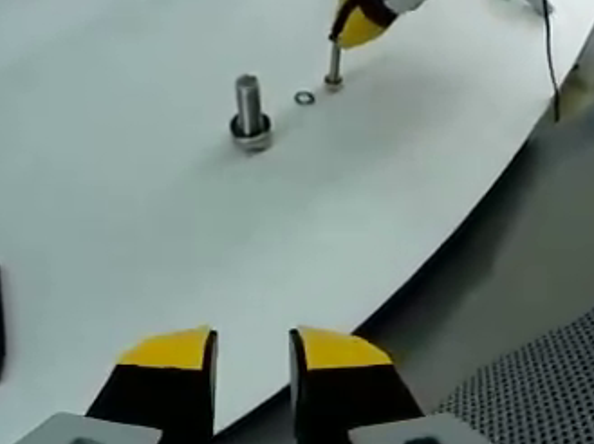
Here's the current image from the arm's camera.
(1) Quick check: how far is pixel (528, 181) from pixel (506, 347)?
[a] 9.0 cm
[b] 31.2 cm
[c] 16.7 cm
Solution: c
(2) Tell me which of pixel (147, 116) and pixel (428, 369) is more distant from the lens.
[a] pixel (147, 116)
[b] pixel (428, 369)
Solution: a
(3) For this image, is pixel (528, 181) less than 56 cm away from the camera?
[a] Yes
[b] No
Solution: a
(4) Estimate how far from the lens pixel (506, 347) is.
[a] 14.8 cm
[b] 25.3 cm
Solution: b
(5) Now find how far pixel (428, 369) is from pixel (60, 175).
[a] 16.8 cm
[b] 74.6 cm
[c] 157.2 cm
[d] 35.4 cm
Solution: d
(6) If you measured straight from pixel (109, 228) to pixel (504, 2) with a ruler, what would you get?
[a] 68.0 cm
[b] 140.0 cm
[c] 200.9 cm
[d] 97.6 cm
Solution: a
